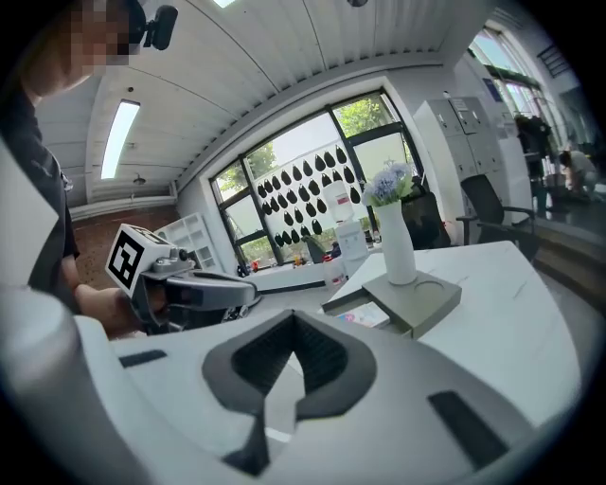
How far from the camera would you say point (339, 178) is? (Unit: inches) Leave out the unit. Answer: 78.7
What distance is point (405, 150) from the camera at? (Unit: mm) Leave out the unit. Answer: 1632
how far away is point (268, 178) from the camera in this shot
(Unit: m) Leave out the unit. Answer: 2.357
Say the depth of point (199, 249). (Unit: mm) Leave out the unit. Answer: 2451
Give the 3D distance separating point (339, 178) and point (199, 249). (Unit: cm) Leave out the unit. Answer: 279.7
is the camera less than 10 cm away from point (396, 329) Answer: nope
